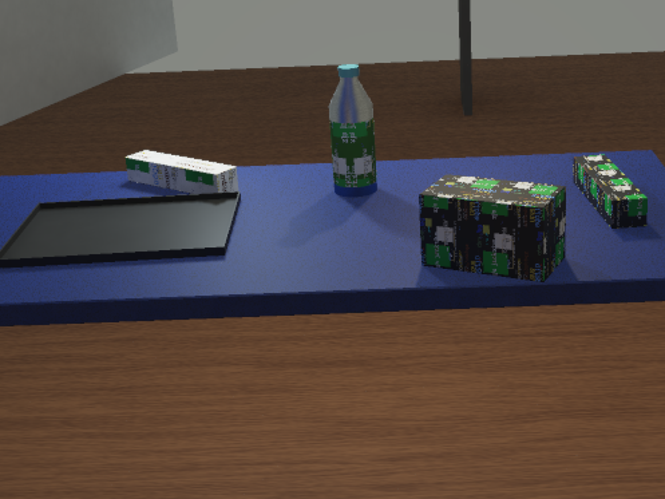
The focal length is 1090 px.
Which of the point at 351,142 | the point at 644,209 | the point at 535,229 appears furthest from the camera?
the point at 351,142

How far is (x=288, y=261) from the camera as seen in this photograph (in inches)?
54.21

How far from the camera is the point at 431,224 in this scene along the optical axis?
1306 mm

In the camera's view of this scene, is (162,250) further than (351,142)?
No

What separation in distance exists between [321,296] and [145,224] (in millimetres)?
366

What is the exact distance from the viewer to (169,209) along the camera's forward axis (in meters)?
1.59

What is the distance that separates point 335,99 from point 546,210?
442 mm

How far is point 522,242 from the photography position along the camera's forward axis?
125.5 centimetres

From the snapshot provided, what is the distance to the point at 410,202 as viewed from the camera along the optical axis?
1558mm

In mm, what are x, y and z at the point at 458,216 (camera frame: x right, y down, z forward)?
(149, -40, 1284)

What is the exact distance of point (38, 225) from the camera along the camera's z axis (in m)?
1.56

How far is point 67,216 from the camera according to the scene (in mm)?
1591

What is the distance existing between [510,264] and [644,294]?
161 millimetres

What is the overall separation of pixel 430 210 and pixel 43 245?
0.54m

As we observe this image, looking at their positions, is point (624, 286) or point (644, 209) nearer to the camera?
point (624, 286)

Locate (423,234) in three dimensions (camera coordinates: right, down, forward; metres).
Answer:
(0.111, -0.018, 1.317)

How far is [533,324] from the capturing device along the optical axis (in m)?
2.79
